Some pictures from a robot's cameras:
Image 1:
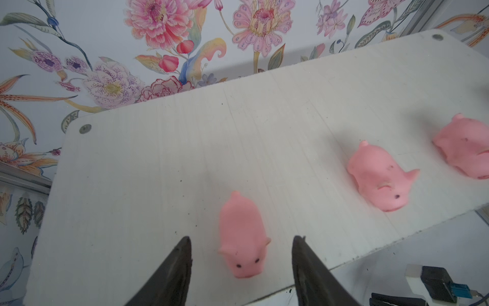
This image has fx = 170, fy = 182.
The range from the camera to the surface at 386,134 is 16.7 centimetres.
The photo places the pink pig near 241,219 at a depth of 11.1 centimetres.
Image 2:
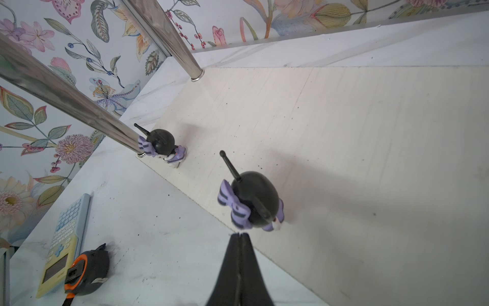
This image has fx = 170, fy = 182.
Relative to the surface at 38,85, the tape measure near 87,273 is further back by 7.4 centimetres.
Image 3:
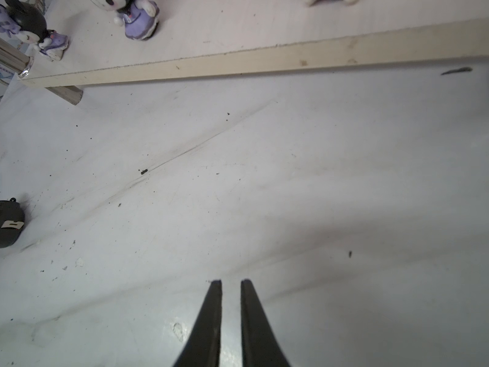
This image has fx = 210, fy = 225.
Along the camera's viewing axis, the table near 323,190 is 14.0 centimetres out.
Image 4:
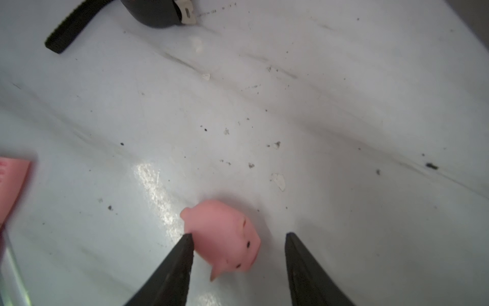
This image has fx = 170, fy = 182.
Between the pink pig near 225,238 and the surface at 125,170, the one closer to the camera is the pink pig near 225,238.
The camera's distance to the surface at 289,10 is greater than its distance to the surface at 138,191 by 2.6 centimetres.
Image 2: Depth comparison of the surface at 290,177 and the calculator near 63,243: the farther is the calculator near 63,243.
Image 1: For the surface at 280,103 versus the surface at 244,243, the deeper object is the surface at 280,103.
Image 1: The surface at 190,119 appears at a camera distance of 18.6 centimetres.
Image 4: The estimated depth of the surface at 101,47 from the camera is 14.2 centimetres.
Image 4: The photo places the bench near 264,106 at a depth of 13.3 centimetres.
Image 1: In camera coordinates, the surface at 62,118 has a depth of 40.7 centimetres.
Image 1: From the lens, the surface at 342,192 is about 14.2 centimetres away.
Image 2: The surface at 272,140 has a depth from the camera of 18.5 centimetres.
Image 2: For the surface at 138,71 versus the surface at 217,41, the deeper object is the surface at 138,71.
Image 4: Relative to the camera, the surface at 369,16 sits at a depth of 14.8 centimetres.
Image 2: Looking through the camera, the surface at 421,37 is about 23.9 centimetres away.
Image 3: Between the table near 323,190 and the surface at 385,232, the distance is 3.8 centimetres.
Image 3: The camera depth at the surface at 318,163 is 14.5 centimetres.
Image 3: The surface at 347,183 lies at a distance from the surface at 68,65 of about 28.0 centimetres.
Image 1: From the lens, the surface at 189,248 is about 9.2 centimetres away.
